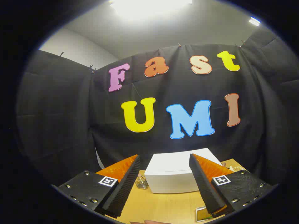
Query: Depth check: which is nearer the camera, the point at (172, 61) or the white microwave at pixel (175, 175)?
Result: The white microwave at pixel (175, 175).
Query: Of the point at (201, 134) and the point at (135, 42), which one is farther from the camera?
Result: The point at (135, 42).
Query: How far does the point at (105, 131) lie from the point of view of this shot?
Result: 91.3 cm.
